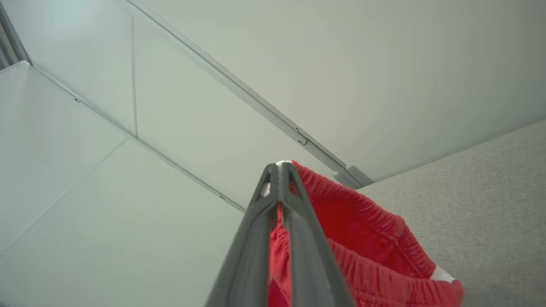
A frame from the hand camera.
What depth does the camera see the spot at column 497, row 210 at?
22.0 cm.

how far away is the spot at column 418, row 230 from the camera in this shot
28.1 cm.

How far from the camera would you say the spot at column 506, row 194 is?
22.4 cm.

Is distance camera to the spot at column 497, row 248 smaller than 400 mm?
Yep.

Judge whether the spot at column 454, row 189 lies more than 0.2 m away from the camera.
Yep.

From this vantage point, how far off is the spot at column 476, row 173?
26.9 cm.

